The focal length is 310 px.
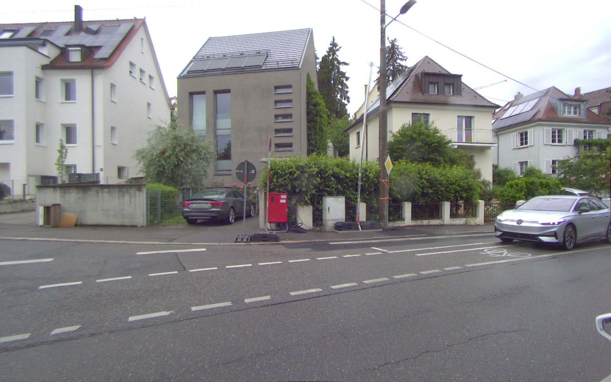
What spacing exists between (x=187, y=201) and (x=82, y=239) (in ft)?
12.8

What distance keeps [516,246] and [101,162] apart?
79.9 feet

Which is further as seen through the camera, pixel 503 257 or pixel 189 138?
pixel 189 138

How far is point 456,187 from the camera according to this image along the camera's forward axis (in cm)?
1499

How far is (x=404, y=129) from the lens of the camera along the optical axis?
19541 millimetres

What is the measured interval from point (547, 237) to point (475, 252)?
2.97 m

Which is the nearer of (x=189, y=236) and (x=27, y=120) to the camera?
(x=189, y=236)

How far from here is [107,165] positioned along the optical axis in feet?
73.2

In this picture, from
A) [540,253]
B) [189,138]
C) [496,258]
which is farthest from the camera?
[189,138]

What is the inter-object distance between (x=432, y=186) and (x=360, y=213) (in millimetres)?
4040

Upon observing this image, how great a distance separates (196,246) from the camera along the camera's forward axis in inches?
311

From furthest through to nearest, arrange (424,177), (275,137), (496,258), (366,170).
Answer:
1. (275,137)
2. (424,177)
3. (366,170)
4. (496,258)

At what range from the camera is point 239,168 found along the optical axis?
9.00m

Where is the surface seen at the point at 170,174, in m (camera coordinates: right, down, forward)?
(-6.67, -0.87, 15.15)

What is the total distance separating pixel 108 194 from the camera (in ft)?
38.2

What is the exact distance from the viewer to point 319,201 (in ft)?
38.5

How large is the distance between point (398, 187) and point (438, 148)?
6.28m

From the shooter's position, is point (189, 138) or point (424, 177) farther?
point (189, 138)

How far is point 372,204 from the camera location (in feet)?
42.4

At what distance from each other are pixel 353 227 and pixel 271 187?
10.9 feet

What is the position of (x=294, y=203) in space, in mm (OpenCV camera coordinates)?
(-473, 358, 11281)

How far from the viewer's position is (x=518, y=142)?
38244 mm

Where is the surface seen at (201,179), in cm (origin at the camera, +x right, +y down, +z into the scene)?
(-527, -67, 1555)
